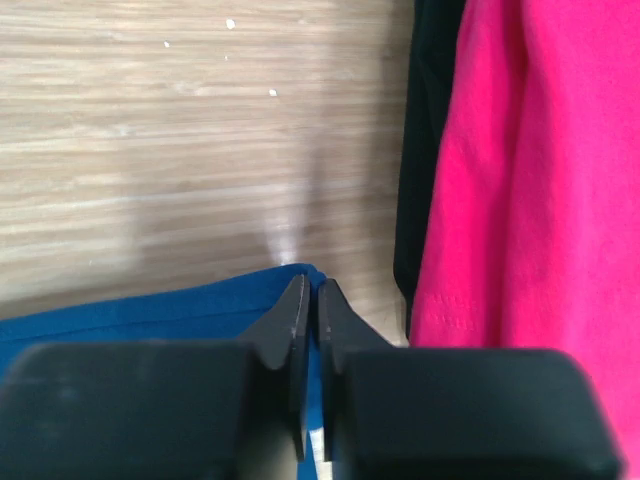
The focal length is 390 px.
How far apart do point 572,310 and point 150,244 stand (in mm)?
169

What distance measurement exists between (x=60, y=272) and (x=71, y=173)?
0.04 metres

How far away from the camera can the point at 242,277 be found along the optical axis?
0.19m

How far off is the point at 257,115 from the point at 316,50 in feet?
0.15

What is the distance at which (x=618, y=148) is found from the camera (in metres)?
0.12

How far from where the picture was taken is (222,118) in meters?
0.19

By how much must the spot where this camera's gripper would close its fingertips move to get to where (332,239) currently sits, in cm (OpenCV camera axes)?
(0.9, -1.8, 6.0)

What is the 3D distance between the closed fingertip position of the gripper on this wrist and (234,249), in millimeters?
62

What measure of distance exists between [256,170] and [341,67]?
0.233 feet

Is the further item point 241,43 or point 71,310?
point 241,43

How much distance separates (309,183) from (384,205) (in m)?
0.04

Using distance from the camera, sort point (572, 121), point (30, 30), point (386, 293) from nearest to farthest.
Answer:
point (572, 121) < point (30, 30) < point (386, 293)

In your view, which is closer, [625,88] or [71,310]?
[625,88]

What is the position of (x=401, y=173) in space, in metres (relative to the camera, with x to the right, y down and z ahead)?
(0.040, -0.033, 0.198)

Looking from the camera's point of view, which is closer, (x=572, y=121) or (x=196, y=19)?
(x=572, y=121)

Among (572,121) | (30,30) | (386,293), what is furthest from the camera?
(386,293)

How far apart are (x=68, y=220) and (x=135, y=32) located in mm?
89

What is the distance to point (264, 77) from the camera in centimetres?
19.3

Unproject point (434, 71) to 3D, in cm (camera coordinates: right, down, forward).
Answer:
(4.8, -7.1, 16.5)

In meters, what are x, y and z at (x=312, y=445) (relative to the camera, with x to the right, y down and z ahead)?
(-0.005, 0.108, 0.204)

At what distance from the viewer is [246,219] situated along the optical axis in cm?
19.5

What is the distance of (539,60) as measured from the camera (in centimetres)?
11.6

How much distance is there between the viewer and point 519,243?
0.12m

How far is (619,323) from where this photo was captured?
0.397 ft

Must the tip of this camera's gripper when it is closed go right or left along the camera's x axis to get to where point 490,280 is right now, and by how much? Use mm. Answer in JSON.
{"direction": "right", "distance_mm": 56}

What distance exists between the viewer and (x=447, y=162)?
13.9cm

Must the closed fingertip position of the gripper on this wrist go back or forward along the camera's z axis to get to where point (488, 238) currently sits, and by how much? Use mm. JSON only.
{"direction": "back", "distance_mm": 23}
